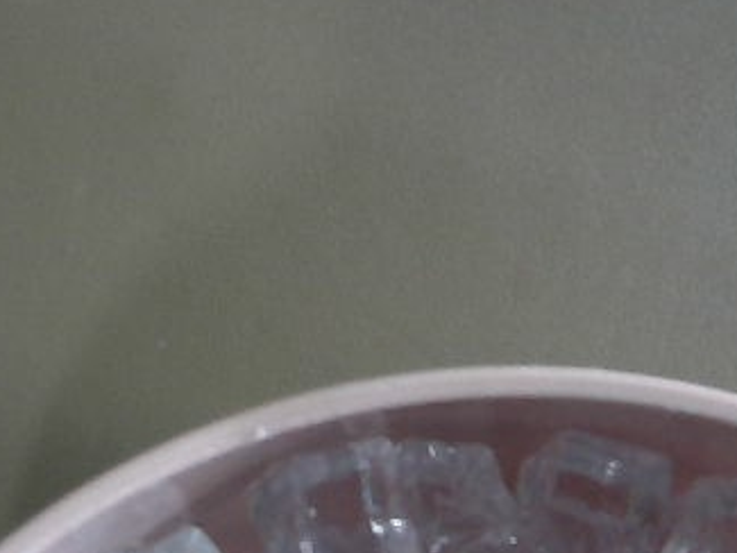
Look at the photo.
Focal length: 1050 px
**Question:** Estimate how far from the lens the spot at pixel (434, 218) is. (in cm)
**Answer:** About 22.5 cm

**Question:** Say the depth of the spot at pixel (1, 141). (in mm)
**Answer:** About 225 mm

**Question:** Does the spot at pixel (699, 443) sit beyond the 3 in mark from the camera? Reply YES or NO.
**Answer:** YES

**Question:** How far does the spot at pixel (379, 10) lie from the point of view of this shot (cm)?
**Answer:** About 22.5 cm

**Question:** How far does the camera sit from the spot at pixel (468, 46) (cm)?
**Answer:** About 22.5 cm

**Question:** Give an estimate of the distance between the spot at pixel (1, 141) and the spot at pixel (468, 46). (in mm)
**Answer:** About 102 mm

